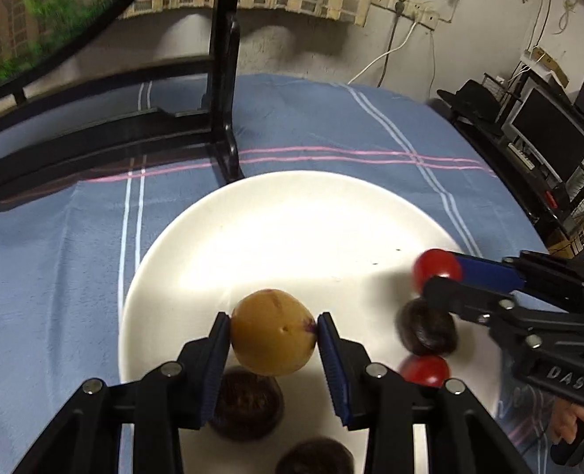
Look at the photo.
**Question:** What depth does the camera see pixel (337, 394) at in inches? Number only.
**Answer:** 3.0

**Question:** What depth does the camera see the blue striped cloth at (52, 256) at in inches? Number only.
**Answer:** 5.9

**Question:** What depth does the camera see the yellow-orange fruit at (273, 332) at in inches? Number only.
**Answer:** 4.2

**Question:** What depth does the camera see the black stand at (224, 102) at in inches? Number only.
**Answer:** 7.7

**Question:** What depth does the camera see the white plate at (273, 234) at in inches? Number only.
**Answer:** 7.7

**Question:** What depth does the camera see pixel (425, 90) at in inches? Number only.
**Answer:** 38.2

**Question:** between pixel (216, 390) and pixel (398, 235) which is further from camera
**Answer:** pixel (398, 235)

